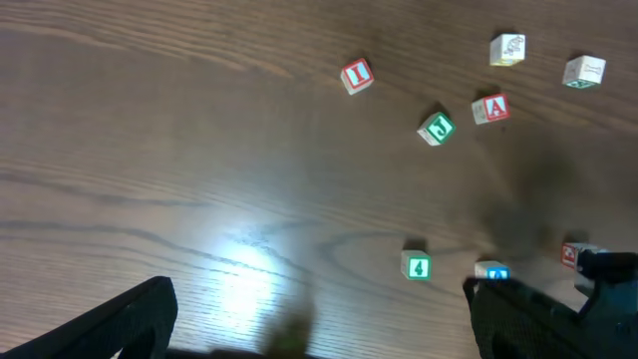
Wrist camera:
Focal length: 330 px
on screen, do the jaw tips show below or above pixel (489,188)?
below
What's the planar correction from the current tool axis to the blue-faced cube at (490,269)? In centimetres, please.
21.7 centimetres to the right and 21.2 centimetres down
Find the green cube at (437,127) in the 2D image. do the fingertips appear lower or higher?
lower
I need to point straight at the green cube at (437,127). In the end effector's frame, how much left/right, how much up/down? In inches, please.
5.7 inches to the right and 1.8 inches down
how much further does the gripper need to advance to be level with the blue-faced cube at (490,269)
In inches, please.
9.8 inches
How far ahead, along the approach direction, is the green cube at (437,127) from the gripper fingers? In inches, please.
12.6 inches
